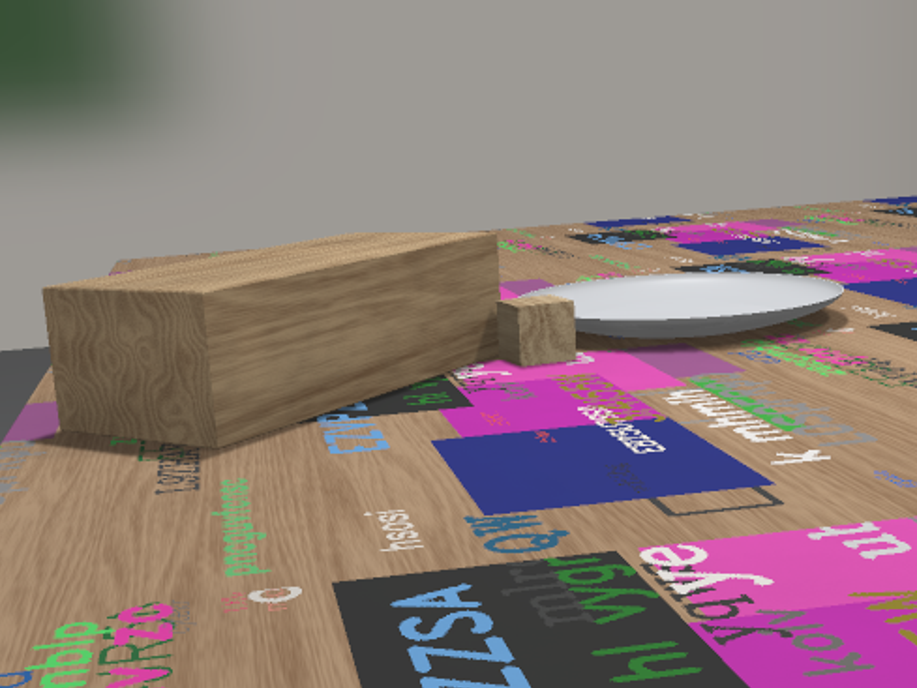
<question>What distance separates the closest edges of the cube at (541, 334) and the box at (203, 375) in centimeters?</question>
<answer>0.4 centimetres</answer>
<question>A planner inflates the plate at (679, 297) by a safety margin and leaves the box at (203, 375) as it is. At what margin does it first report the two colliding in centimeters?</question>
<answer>3.3 centimetres</answer>
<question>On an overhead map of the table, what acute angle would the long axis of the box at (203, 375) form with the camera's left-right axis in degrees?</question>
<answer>56°</answer>
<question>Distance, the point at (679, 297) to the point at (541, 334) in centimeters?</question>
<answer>21.4 centimetres</answer>
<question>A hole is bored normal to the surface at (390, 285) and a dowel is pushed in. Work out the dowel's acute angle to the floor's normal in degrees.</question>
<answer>90°</answer>
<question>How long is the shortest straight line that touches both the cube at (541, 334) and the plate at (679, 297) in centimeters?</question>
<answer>1.1 centimetres</answer>
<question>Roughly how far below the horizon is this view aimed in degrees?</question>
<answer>10°</answer>
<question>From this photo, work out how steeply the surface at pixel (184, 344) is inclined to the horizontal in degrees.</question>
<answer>90°</answer>
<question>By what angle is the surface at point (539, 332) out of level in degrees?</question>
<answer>90°</answer>
